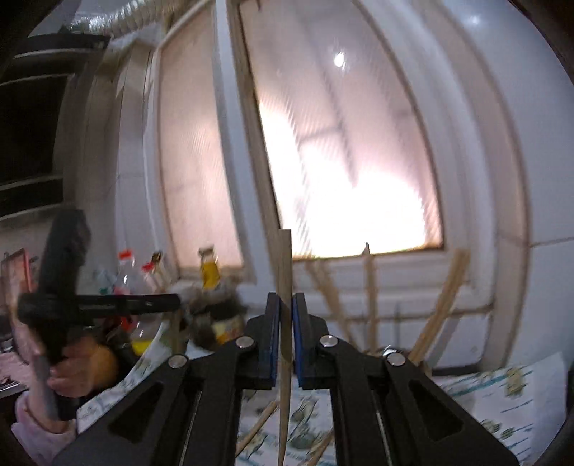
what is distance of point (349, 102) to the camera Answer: Approximately 33.7 centimeters
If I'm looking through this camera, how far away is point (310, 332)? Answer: Approximately 8.4 centimeters
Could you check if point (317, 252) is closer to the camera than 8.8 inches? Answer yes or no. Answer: No
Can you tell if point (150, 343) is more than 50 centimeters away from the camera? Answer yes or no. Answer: No
